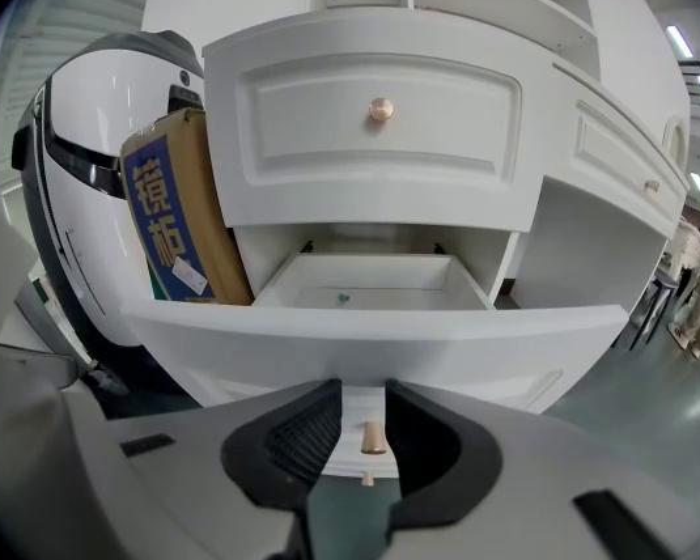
Q1. Now determine: the spot at pixel [305, 149] or the spot at pixel [336, 397], which is farther from the camera?
A1. Between the spot at pixel [305, 149] and the spot at pixel [336, 397], the greater distance from the camera belongs to the spot at pixel [305, 149].

Q2. Now determine: the spot at pixel [352, 335] or the spot at pixel [261, 182], which is farther from the camera?
A2. Between the spot at pixel [352, 335] and the spot at pixel [261, 182], the greater distance from the camera belongs to the spot at pixel [261, 182].

Q3. Now determine: the spot at pixel [462, 370] or the spot at pixel [318, 213], which is farther from the camera?
A3. Between the spot at pixel [462, 370] and the spot at pixel [318, 213], the greater distance from the camera belongs to the spot at pixel [318, 213].

Q4. How far is the spot at pixel [240, 244] from where the picture was taken? Round it.
A4. The distance from the camera to the spot at pixel [240, 244] is 25 centimeters.

Q5. What is the distance between the spot at pixel [352, 335] and the spot at pixel [462, 370], measured point to point? Round it.
A5. distance from the spot at pixel [352, 335] to the spot at pixel [462, 370] is roughly 7 centimeters

